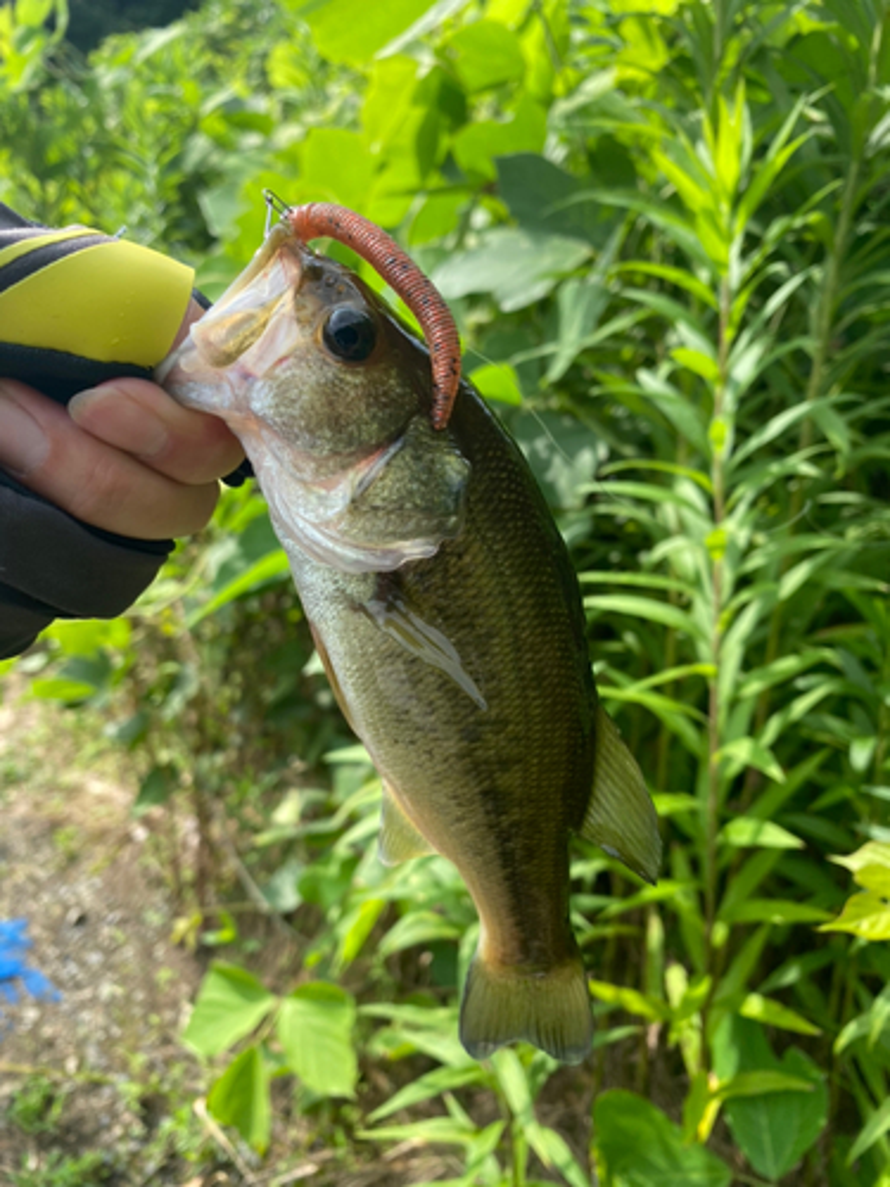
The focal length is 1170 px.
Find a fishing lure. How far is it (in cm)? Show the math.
Pixel: (395, 278)
Endpoints: (269, 191), (459, 383)
Apparent size = sqrt((459 - 269)^2 + (383 - 191)^2) = 270 px
Actual size: about 6.0 cm
Distance = focal length * actual size / apparent size = 1170 * 6.0 / 270 = 26.0 cm
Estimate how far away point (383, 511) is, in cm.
28.5
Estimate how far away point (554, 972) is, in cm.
33.2
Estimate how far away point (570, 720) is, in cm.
30.0
